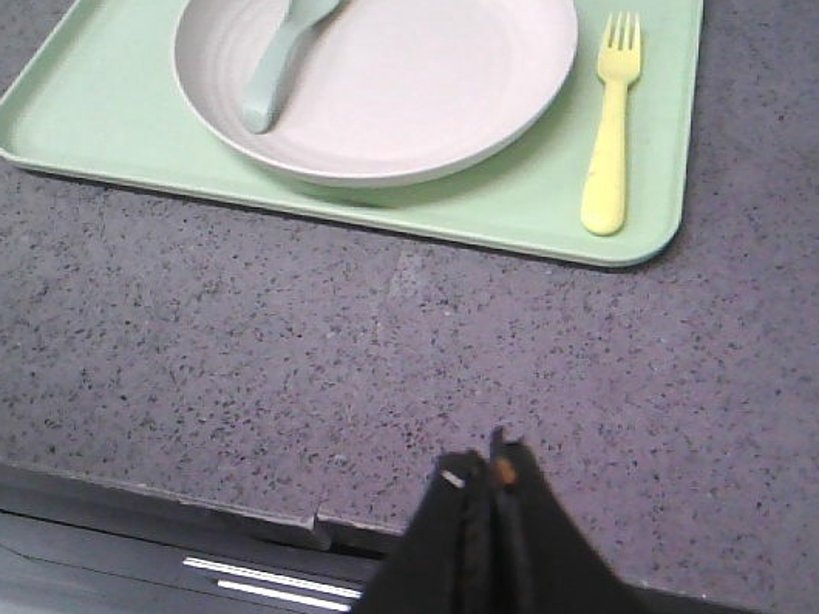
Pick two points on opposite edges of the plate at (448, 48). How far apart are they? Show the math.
Actual size ≈ 21.3 cm
Edges: (175, 67), (569, 67)
Size in the image = 569 − 175 = 394 px
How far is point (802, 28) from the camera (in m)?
0.465
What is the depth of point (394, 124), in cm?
42.5
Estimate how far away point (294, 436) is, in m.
0.333
